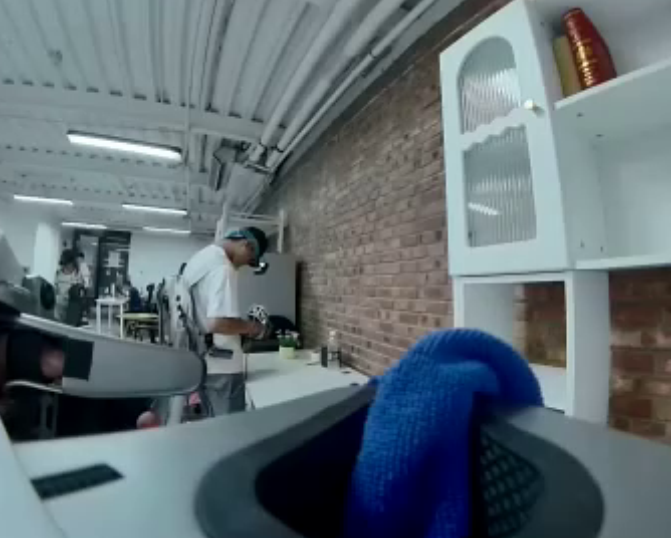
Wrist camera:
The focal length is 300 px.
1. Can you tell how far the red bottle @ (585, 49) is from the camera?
40.1 centimetres.
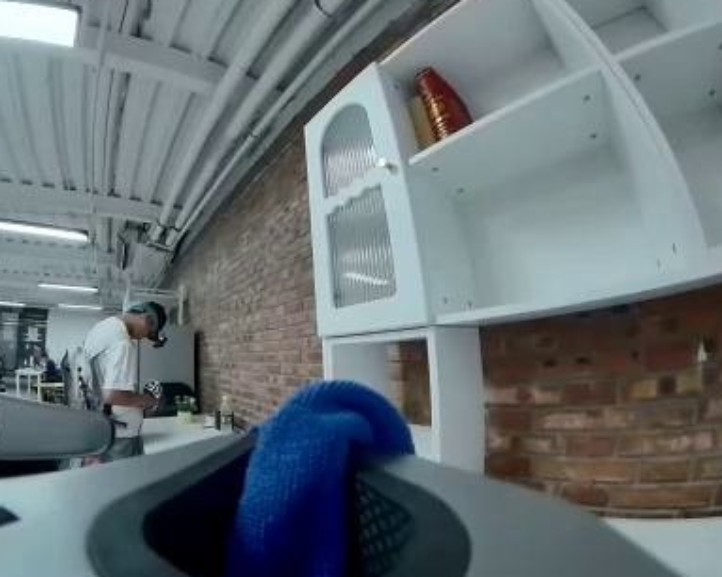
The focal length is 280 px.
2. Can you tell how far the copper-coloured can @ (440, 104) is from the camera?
60.1 centimetres.
